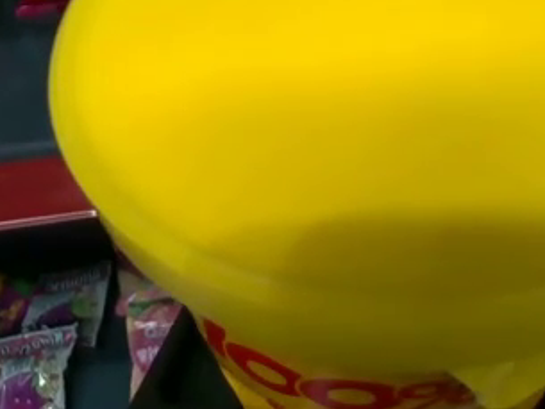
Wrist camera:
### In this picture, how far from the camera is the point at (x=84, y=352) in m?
0.721

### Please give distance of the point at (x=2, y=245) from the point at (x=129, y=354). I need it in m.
0.280

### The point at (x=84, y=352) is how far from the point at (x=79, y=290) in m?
0.097

